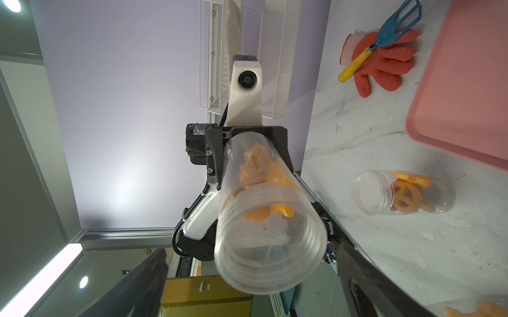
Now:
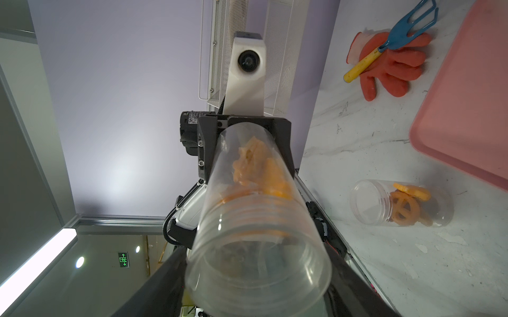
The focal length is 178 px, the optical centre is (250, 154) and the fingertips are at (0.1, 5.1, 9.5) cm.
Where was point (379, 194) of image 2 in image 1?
[380, 185]
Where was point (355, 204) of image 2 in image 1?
[358, 196]
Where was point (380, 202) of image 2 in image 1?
[382, 192]
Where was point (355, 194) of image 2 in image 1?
[357, 185]
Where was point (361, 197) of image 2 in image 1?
[363, 189]
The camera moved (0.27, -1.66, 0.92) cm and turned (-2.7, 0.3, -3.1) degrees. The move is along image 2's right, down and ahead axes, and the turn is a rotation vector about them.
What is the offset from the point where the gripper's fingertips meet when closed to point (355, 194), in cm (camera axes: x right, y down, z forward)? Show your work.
Match in image 1: (357, 185)
Lens distortion: small, but non-square pixels can throw off triangulation
Estimated depth: about 29.1 cm
Right of the camera: about 17.1 cm
Down from the camera: about 6.0 cm
From the fingertips = (right, down, depth) - fingertips = (17.1, 6.0, 29.1) - (0.1, 5.1, 9.5) = (17.0, 0.9, 19.6) cm
Is that point where the fingertips would close? no
